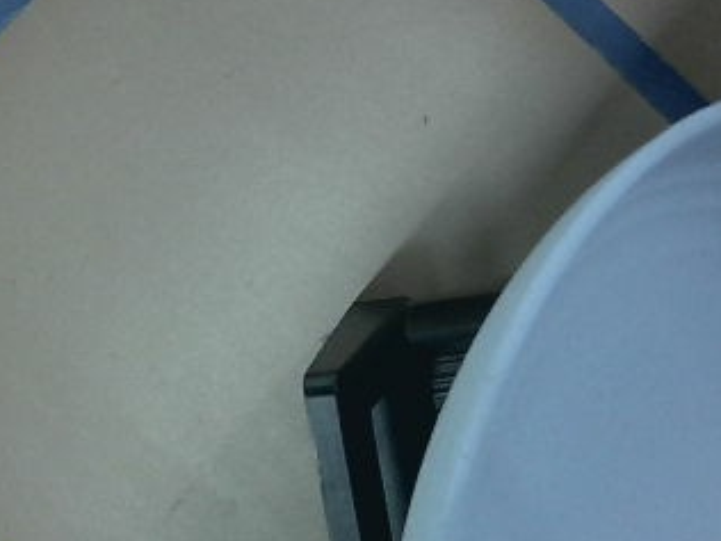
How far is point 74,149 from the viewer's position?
0.29 metres

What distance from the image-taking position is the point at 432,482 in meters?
0.17

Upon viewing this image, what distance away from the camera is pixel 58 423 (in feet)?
1.02

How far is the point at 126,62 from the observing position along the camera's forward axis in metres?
0.29

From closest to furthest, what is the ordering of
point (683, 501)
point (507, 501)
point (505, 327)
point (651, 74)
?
point (505, 327) < point (507, 501) < point (683, 501) < point (651, 74)

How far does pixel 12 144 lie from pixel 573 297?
0.566 ft

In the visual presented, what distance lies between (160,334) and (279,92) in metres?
0.08

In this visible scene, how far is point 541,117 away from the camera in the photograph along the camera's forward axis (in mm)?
277

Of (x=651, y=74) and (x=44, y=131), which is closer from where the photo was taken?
(x=651, y=74)

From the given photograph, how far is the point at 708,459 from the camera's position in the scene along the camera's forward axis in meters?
0.23

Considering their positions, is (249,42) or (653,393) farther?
(249,42)

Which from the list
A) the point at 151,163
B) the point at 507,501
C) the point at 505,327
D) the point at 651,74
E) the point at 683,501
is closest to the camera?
the point at 505,327

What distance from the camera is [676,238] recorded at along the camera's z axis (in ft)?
0.70

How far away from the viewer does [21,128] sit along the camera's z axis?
296 millimetres

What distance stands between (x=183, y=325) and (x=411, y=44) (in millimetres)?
100

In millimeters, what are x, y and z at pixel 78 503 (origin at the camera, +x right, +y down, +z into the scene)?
(-85, 70, 314)

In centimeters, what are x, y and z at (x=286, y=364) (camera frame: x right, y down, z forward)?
(-2.1, 2.7, 29.8)

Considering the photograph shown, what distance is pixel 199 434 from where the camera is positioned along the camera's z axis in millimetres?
305

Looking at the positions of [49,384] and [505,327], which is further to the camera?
[49,384]

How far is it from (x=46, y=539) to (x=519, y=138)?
184mm

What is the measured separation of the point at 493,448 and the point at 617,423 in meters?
0.03

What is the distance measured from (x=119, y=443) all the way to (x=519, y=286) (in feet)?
0.55

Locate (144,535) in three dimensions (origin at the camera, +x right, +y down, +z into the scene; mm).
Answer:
(-65, 80, 313)
